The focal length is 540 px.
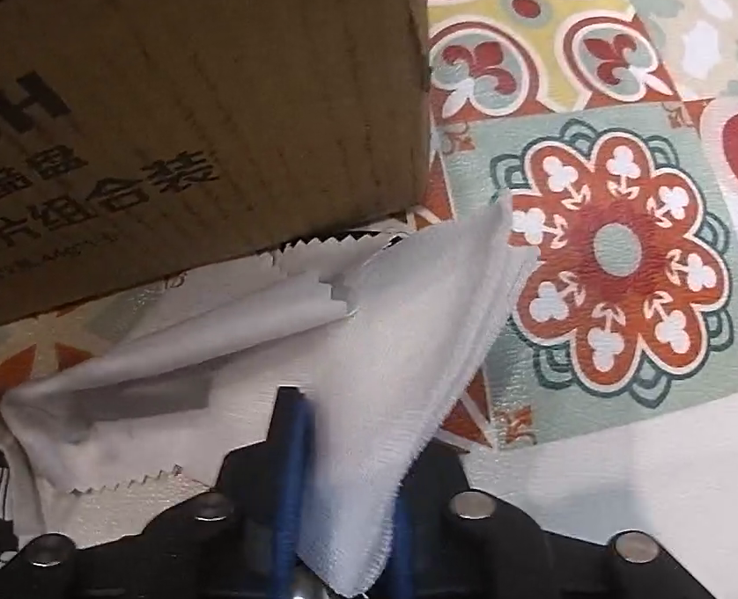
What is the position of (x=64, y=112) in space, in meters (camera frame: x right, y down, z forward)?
(-0.052, -0.031, 0.078)

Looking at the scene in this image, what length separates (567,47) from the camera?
17.2cm

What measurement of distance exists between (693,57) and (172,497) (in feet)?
0.772

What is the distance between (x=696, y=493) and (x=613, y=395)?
0.132 feet

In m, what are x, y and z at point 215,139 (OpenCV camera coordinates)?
(-0.029, -0.031, 0.098)

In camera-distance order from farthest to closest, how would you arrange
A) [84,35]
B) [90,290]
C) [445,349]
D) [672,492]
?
[90,290], [672,492], [445,349], [84,35]

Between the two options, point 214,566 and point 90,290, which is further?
point 90,290

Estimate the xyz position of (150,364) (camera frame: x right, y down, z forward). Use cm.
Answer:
(-5.6, 1.7, 13.2)

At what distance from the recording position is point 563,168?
0.159m

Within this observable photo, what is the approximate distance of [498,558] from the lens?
6.9 cm

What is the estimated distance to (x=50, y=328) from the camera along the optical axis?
16.0 cm

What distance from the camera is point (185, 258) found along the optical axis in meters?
0.145

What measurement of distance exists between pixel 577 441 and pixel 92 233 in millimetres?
136

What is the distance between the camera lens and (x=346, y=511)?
0.093 meters

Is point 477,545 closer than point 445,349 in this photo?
Yes

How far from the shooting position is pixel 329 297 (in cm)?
12.3

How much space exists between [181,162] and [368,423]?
0.208ft

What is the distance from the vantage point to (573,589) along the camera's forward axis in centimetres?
6.9

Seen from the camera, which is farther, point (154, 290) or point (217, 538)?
point (154, 290)

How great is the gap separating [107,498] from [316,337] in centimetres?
8.5

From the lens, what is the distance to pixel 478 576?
7.1 cm

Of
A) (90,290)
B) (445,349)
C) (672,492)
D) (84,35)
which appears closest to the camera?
(84,35)

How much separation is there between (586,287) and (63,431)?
6.32 inches
